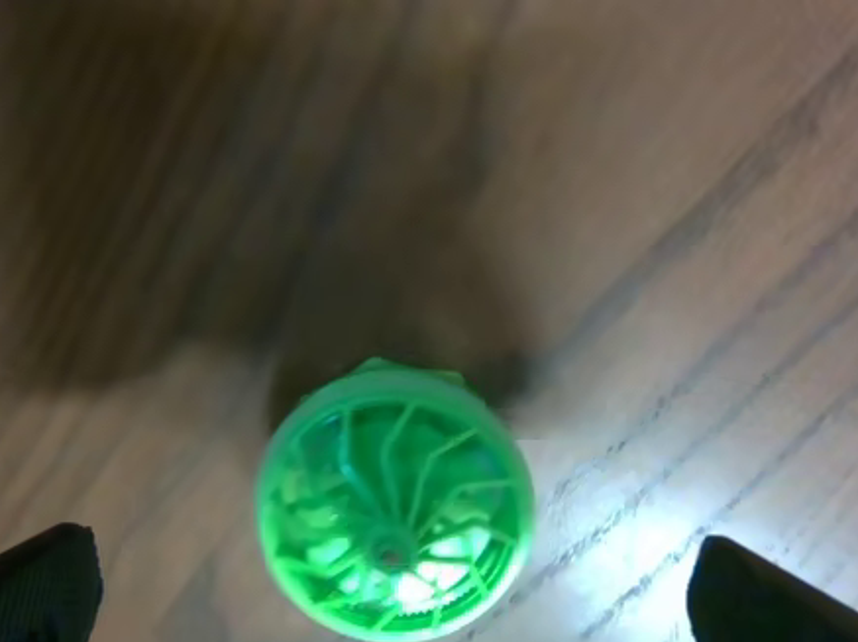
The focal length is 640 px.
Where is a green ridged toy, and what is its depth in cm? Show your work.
Position in the image: (393, 491)
Edges: (277, 584), (506, 431)
Apparent span = √((506 - 277)² + (584 - 431)²) = 275 px
Actual span ≈ 5.1 cm
Distance = focal length · actual span / apparent span = 640 · 5.1 / 275 = 11.9 cm
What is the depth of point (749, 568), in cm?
8.1
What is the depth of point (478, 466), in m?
0.114
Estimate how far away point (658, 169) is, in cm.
12.5
